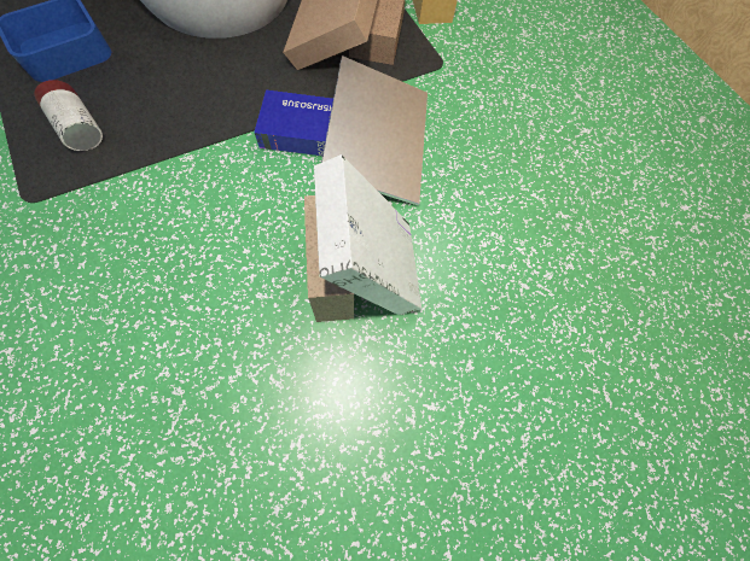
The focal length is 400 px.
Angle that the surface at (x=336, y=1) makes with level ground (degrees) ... 33
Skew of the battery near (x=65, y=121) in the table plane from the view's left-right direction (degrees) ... 53
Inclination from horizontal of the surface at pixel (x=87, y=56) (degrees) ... 90
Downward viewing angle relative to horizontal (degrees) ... 69
